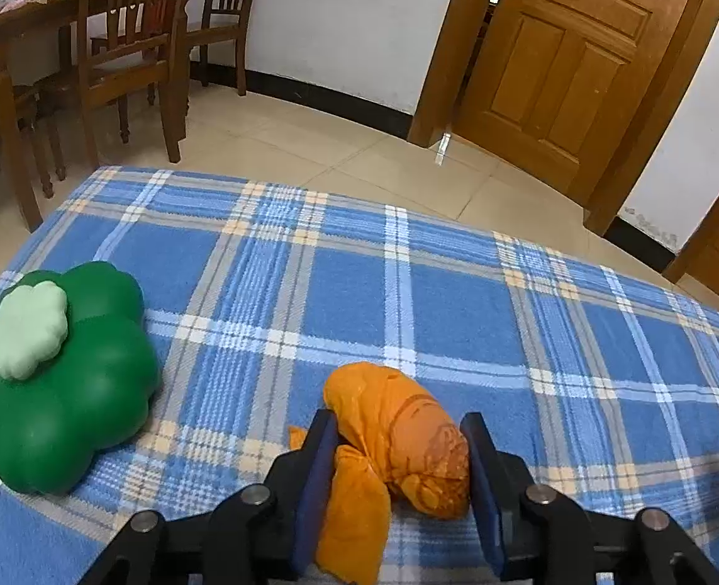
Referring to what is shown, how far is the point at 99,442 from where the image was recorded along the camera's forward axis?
0.098m

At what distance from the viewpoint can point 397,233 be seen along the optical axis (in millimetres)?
211

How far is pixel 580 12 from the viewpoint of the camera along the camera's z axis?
1145mm

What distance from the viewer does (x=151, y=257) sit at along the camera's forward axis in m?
0.171

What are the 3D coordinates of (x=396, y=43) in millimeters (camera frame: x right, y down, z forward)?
(127, -1086, 1427)

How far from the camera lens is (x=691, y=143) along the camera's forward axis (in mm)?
1002

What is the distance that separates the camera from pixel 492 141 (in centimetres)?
174.8

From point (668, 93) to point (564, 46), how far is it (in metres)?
0.530

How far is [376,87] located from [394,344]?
5.704ft

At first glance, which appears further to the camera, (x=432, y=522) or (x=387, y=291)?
(x=387, y=291)

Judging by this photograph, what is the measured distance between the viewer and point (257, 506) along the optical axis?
2.72 inches

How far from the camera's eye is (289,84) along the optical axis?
1779 millimetres

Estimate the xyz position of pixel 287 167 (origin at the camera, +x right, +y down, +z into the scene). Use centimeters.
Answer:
(-27.0, -45.5, 135.1)

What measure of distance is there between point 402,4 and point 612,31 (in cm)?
90.3

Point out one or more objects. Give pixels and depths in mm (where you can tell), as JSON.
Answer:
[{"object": "blue plaid cloth", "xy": [346, 297], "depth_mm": 172}, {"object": "green flower-shaped cushion", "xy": [63, 385]}, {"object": "knotted orange plastic bag", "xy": [402, 442], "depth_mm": 100}]

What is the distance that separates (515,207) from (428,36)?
32.23 inches

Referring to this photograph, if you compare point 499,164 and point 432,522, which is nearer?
point 432,522
